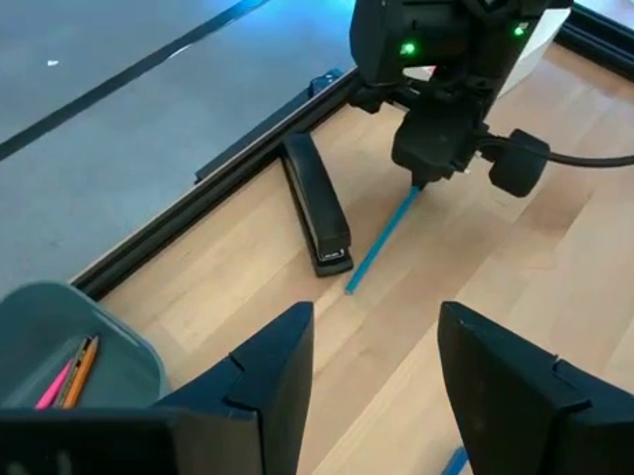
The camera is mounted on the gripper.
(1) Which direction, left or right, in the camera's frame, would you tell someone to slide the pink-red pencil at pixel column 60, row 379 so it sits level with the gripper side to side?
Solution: right
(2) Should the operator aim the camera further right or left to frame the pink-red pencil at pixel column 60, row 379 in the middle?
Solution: left
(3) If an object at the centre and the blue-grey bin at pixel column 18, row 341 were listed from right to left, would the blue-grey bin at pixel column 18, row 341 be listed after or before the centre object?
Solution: after
